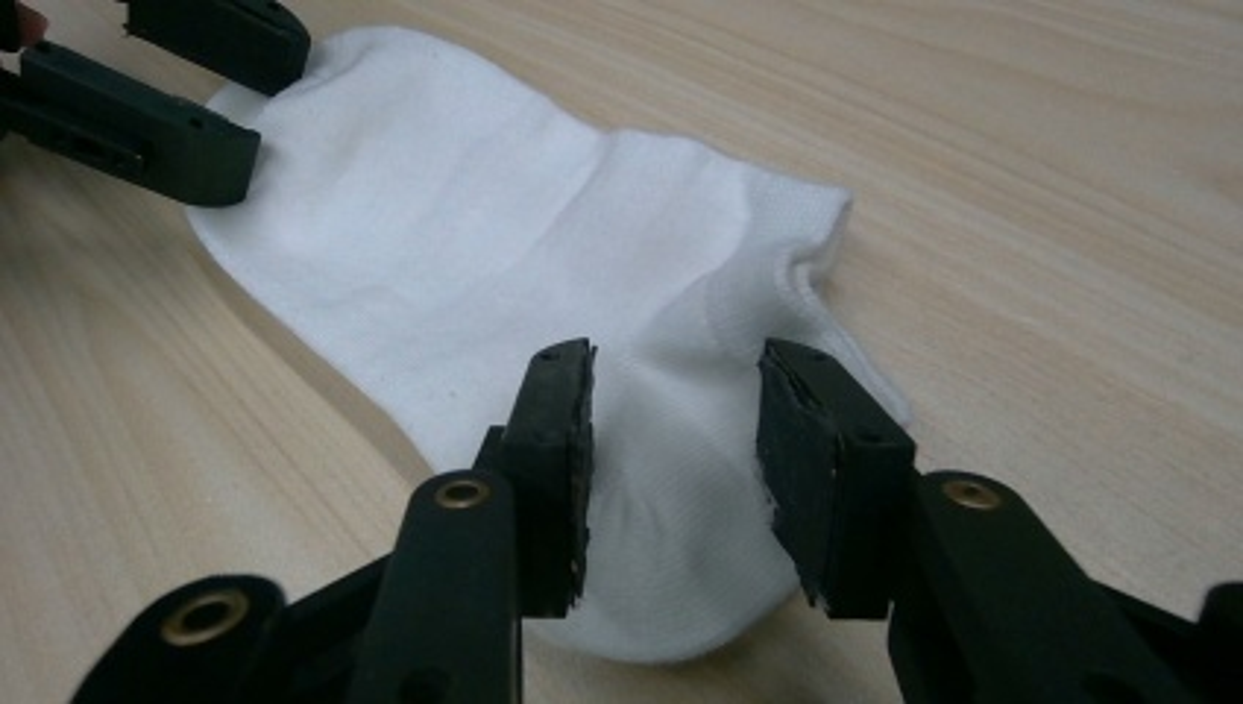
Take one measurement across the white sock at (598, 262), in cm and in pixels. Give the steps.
Physical size ~ 7.4 cm
Opposite edges: (406, 429), (723, 155)
Apparent size = sqrt((723 - 406)**2 + (429 - 155)**2) = 419 px
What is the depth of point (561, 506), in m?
0.07
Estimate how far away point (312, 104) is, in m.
0.16
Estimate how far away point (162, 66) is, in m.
0.20
